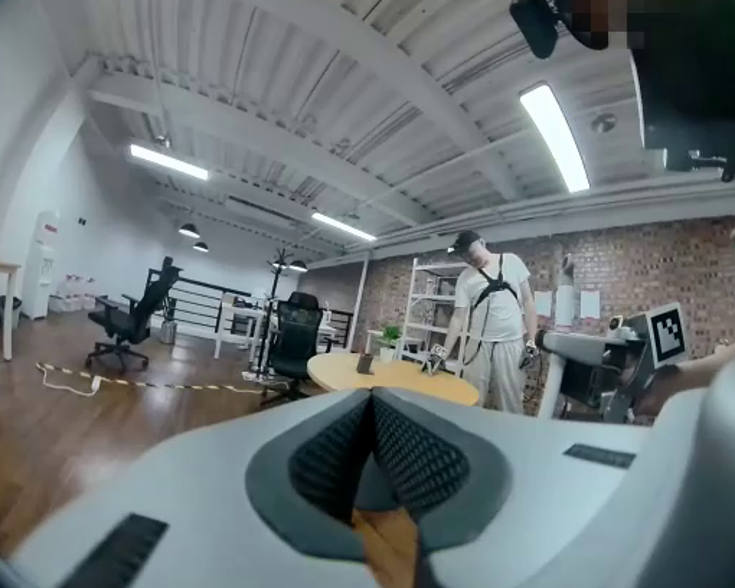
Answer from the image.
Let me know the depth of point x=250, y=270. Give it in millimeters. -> approx. 6194mm
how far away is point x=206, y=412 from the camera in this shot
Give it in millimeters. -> approx. 1695mm
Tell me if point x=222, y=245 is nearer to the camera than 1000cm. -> yes
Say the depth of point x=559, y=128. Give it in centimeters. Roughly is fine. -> approx. 101cm
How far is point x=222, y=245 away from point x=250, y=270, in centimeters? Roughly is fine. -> approx. 110cm
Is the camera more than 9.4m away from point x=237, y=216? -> no
